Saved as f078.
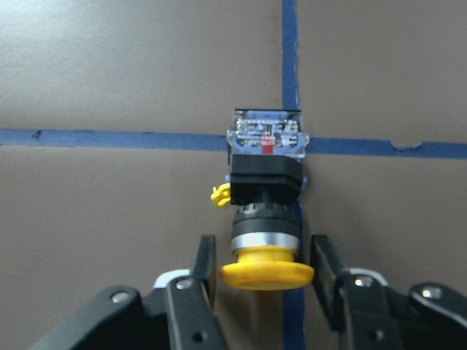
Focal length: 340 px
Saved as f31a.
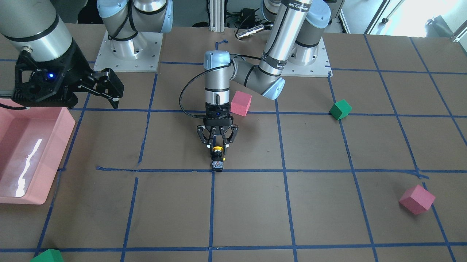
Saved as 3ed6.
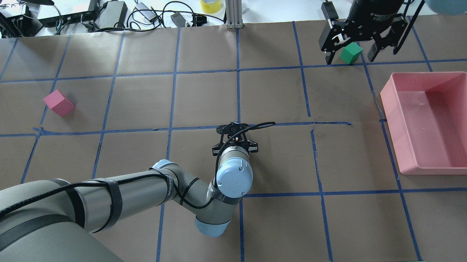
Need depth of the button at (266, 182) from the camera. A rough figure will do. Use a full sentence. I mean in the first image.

As far as I can tell, the button at (266, 182) is 14cm from the camera.

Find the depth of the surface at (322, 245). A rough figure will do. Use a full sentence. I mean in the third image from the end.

The surface at (322, 245) sits 14cm from the camera.

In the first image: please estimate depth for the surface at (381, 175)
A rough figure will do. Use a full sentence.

The estimated depth of the surface at (381, 175) from the camera is 18cm.

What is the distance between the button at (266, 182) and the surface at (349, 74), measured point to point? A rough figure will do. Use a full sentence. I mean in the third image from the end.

The direct distance between the button at (266, 182) and the surface at (349, 74) works out to 10cm.

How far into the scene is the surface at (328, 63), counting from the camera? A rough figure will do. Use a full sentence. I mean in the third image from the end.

The surface at (328, 63) is at a depth of 20cm.

